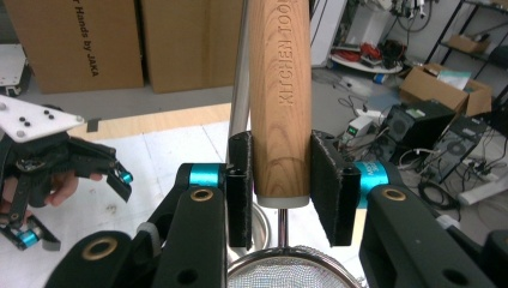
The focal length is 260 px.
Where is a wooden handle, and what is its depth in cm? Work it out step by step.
Position in the image: (279, 71)
Opposite edges: (251, 104), (310, 104)
Size in pixels = 310 - 251 = 59 px
True size ≈ 2.3 cm
Distance from the camera = focal length · true size / size in pixels = 260 · 2.3 / 59 = 10.1 cm
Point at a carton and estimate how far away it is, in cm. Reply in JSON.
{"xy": [77, 33], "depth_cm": 154.5}
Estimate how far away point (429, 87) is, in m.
2.20
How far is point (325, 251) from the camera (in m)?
0.40
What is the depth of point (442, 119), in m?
1.50
